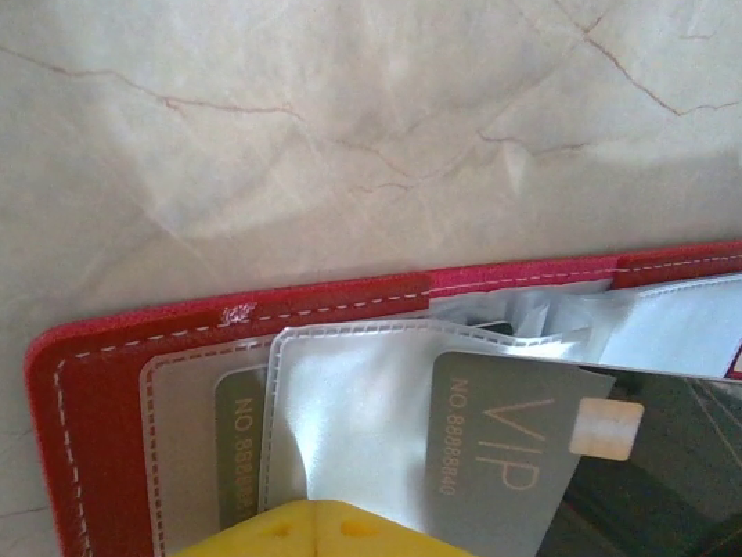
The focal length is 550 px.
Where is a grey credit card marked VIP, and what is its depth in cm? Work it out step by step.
Pixel: (501, 464)
Opposite edges: (429, 421), (570, 476)
Size in the image = √((570 - 429)² + (476 - 421)²) = 151 px
Physical size ≈ 2.4 cm
Distance = focal length × physical size / size in the image = 550 × 2.4 / 151 = 8.7 cm
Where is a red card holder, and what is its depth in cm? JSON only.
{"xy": [86, 365], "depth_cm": 6.7}
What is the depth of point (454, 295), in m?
0.09
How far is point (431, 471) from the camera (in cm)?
9.5
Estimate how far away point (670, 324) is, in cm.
11.8
